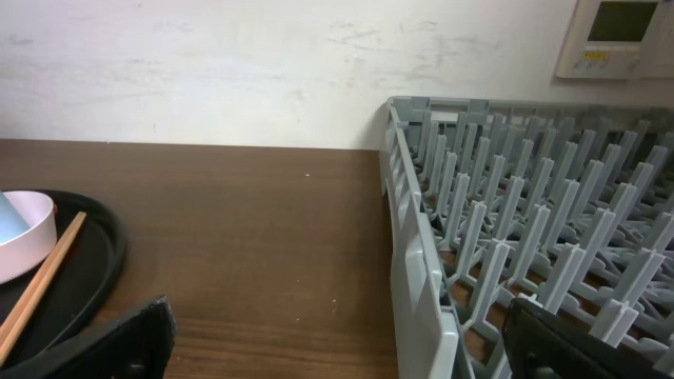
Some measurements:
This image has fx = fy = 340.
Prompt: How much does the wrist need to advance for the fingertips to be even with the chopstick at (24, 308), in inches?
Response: 5.5 inches

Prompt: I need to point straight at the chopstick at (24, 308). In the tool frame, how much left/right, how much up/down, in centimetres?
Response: 25.8 centimetres to the left, then 13.7 centimetres down

